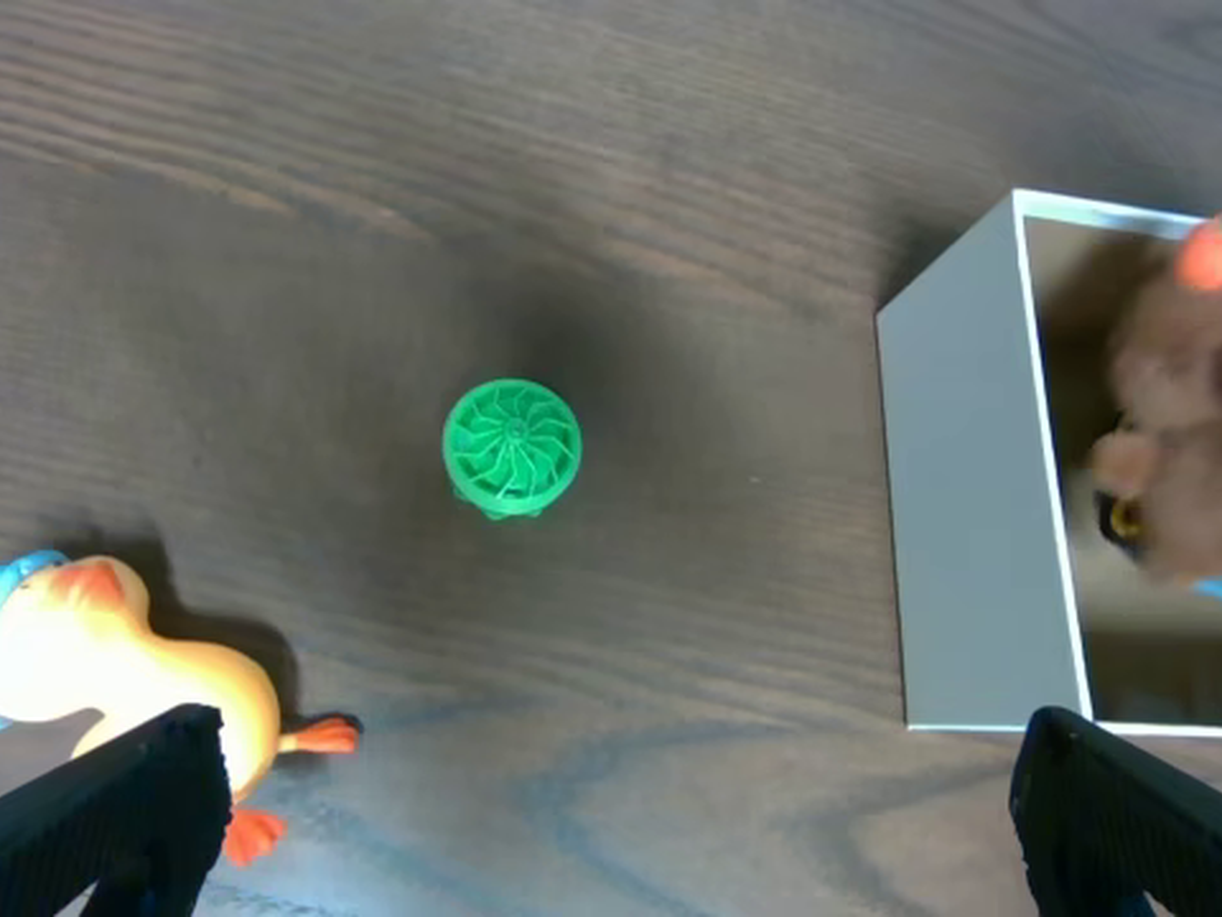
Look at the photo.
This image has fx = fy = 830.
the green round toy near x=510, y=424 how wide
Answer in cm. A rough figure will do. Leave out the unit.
5

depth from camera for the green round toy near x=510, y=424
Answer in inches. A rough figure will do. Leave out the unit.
12

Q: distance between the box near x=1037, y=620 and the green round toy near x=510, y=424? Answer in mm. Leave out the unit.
189

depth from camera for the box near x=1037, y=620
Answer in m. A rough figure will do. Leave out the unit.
0.26

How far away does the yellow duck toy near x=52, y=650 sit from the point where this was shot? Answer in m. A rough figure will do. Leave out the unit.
0.24

